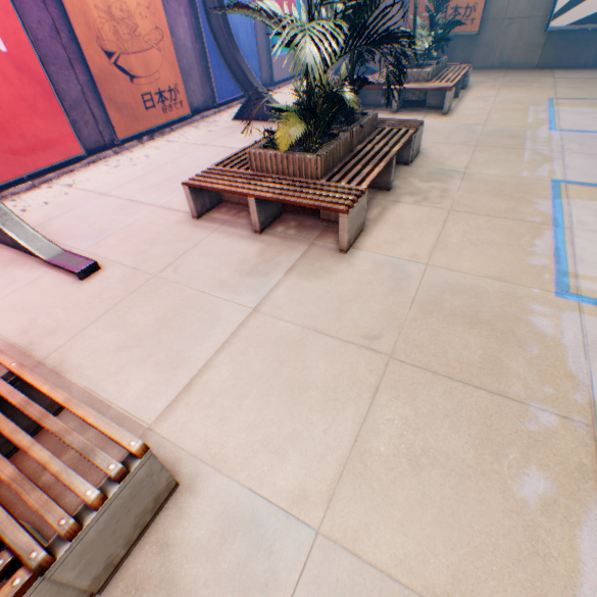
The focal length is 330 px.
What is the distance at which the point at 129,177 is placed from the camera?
272 inches

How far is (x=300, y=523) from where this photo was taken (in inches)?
81.4

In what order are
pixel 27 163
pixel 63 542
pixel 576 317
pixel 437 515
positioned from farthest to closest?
pixel 27 163 → pixel 576 317 → pixel 437 515 → pixel 63 542

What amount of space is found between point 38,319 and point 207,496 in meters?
2.97

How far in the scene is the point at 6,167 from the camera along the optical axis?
20.7 feet

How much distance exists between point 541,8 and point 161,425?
17.1 m

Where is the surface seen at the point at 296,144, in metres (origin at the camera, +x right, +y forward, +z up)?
(-0.03, 5.05, 2.39)

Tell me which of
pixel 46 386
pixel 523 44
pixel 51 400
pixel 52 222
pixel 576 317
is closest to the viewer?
pixel 46 386

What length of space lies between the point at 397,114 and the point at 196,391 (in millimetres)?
9272

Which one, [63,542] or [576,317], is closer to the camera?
[63,542]

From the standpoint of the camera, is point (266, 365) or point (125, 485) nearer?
point (125, 485)

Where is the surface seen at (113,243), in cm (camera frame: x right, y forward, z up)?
(-276, 485, 83)

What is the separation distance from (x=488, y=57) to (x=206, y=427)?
16.8 meters

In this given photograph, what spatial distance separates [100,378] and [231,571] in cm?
201

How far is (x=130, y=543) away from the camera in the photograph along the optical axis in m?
1.98

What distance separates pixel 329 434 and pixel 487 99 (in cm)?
1117

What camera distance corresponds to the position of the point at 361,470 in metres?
2.27

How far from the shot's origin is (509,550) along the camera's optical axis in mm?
1897

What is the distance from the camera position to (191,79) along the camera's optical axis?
378 inches

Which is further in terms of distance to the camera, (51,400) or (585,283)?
(585,283)

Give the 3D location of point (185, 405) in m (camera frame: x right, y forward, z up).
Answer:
(-0.95, 2.74, -0.90)

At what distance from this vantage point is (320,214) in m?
4.80

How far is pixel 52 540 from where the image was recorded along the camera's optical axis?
1610 millimetres
